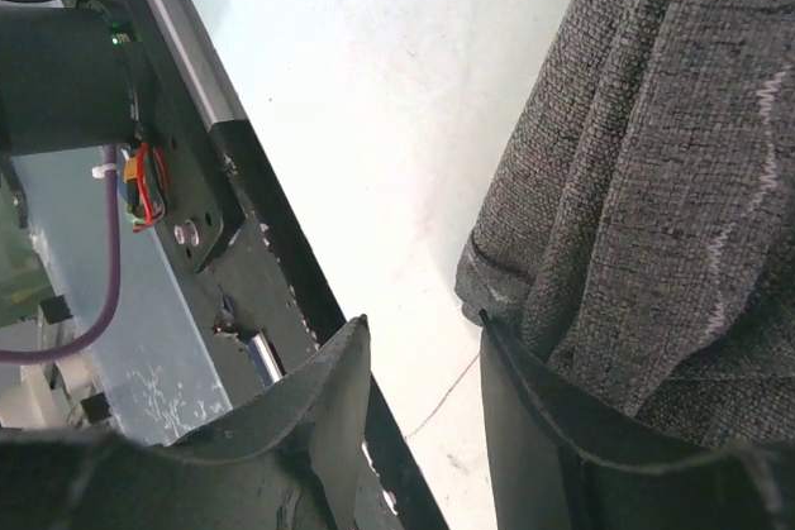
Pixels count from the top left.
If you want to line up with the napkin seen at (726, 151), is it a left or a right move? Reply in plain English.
The napkin seen at (726, 151) lies to the gripper's right.
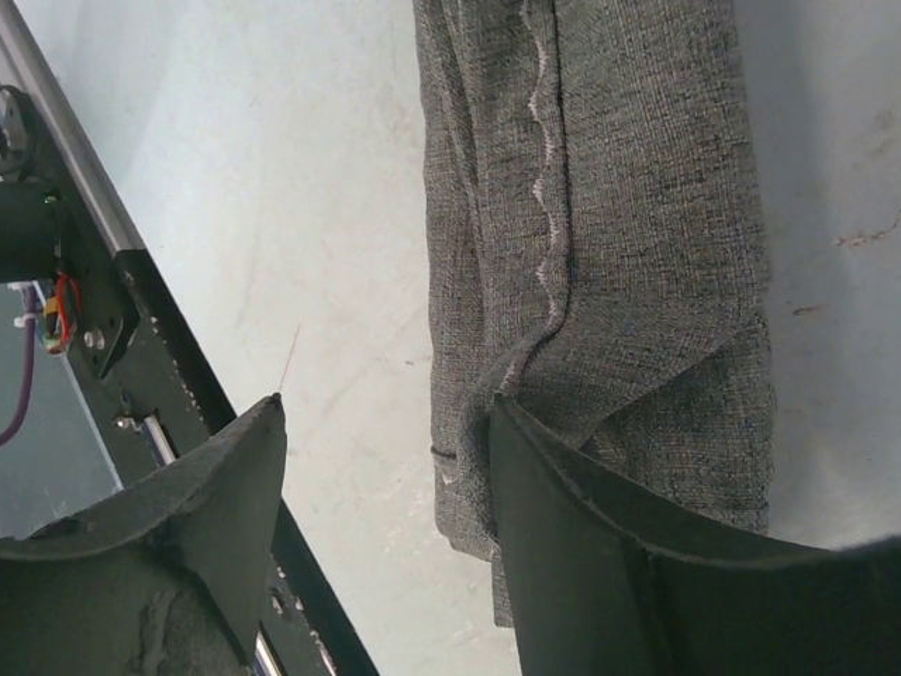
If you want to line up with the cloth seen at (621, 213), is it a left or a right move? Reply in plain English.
The cloth seen at (621, 213) lies to the gripper's right.
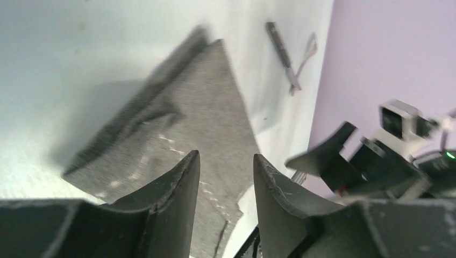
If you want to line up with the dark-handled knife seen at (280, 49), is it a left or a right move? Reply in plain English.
The dark-handled knife seen at (280, 49) lies to the gripper's right.
